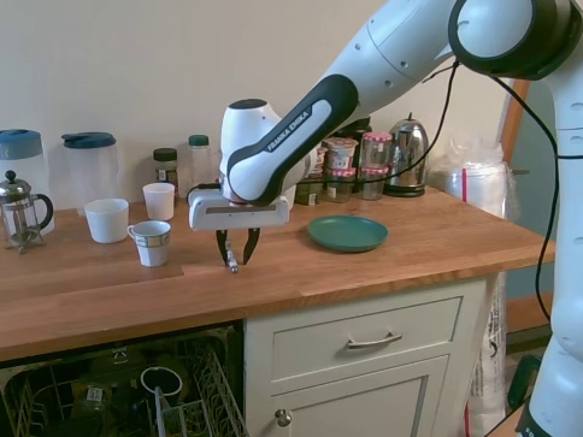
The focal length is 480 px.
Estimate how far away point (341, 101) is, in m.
0.629
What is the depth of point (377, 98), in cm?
63.6
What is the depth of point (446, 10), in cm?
54.8
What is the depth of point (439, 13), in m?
0.552
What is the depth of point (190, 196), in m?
0.910
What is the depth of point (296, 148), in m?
0.682
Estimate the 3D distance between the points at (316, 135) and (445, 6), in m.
0.209
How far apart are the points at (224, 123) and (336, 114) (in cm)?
24.5
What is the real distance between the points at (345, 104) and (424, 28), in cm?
12.4
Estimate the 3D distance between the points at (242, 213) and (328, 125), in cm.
32.2
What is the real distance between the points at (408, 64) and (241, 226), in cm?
45.0
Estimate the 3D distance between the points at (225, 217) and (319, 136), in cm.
31.7
